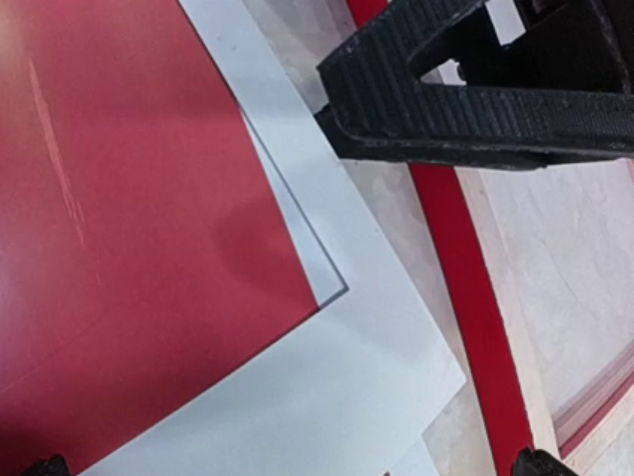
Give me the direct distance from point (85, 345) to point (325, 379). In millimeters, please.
66 millimeters
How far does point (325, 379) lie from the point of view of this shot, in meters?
0.143 meters
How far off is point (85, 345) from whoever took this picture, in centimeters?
10.8 centimeters
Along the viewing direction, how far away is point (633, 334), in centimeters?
29.6 centimeters
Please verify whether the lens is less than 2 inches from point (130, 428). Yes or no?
no
